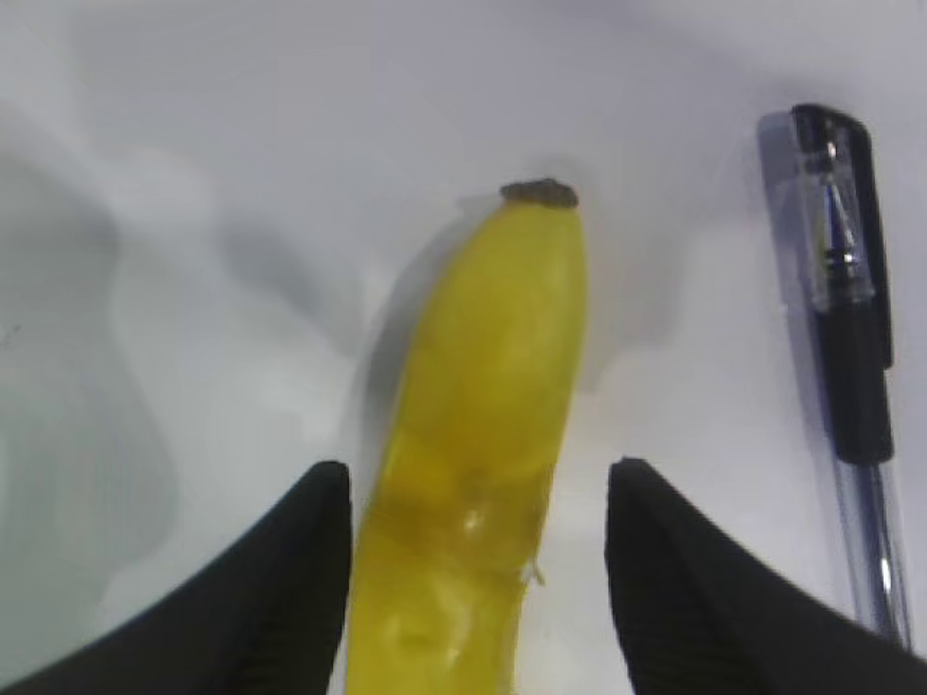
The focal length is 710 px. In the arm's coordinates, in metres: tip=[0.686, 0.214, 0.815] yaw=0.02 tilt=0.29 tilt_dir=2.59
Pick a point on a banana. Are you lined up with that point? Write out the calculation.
Banana: at (485, 436)
Spot straight below the gripper: (484, 496)
Offset right in the picture: about -0.001 m
Offset up in the picture: about 0.011 m
Picture right, in the arm's axes = (cos(yaw), sin(yaw)) = (cos(0.02), sin(0.02)) = (1.000, 0.020)
Picture up, in the arm's axes = (-sin(yaw), cos(yaw)) = (-0.020, 1.000)
Move = offset right * picture right + offset up * picture up = -0.001 * (1.000, 0.020) + 0.011 * (-0.020, 1.000) = (-0.001, 0.011) m
New position = tip + move = (0.686, 0.214) + (-0.001, 0.011) = (0.685, 0.225) m
Distance to move = sqrt((-0.001)^2 + 0.011^2) = 0.011 m
Lined up (within 0.02 m)? 0.011 < 0.02, so yes
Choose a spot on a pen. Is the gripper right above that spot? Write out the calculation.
Pen: at (848, 377)
Spot straight below the gripper: (484, 496)
Offset right in the picture: about 0.063 m
Offset up in the picture: about 0.018 m
Picture right, in the arm's axes = (cos(yaw), sin(yaw)) = (cos(0.02), sin(0.02)) = (1.000, 0.020)
Picture up, in the arm's axes = (-sin(yaw), cos(yaw)) = (-0.020, 1.000)
Move = offset right * picture right + offset up * picture up = 0.063 * (1.000, 0.020) + 0.018 * (-0.020, 1.000) = (0.063, 0.019) m
New position = tip + move = (0.686, 0.214) + (0.063, 0.019) = (0.749, 0.233) m
Distance to move = sqrt(0.063^2 + 0.019^2) = 0.066 m
Lined up (within 0.02 m)? 0.066 >= 0.02, so no
